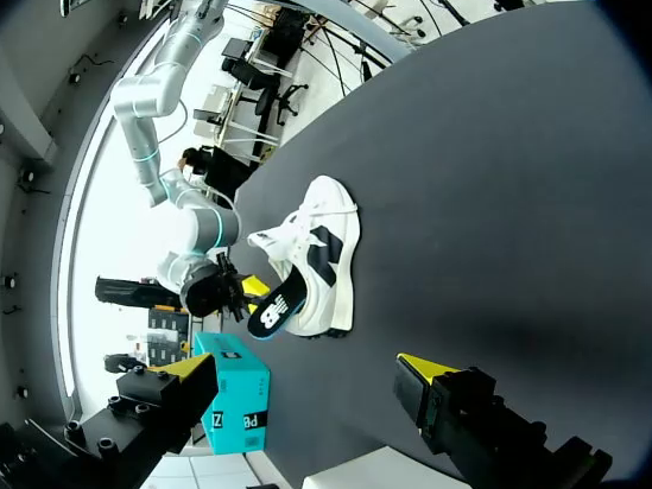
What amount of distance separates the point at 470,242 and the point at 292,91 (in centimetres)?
332.8

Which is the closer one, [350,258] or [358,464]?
[358,464]

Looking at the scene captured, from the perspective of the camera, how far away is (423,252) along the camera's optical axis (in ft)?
1.029

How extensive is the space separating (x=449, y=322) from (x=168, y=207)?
3.468 metres

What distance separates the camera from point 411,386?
0.081m

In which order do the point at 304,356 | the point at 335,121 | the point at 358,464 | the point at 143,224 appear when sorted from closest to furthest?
the point at 358,464 < the point at 304,356 < the point at 335,121 < the point at 143,224

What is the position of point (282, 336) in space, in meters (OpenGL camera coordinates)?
(-0.105, -0.223, -0.574)

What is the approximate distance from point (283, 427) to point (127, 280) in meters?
2.296

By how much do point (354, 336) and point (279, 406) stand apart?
1.088 ft

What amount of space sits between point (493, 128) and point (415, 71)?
8.29 inches

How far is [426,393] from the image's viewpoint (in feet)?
0.233

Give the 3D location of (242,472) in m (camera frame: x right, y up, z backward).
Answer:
(-1.001, -2.901, -2.059)

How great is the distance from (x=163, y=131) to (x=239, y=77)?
1.356 meters

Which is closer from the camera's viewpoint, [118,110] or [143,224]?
[118,110]

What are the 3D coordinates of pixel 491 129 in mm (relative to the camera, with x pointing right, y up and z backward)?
(214, 150, -247)

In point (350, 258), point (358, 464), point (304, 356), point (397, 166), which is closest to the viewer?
point (358, 464)

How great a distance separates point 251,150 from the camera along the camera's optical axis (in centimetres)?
363.2

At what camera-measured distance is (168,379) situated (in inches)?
2.34

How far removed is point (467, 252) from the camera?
0.859 ft

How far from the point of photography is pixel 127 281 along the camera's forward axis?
1.853 meters

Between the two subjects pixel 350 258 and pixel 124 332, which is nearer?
pixel 350 258

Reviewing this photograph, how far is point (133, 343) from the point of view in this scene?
2.389 metres

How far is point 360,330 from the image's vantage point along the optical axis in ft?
1.234
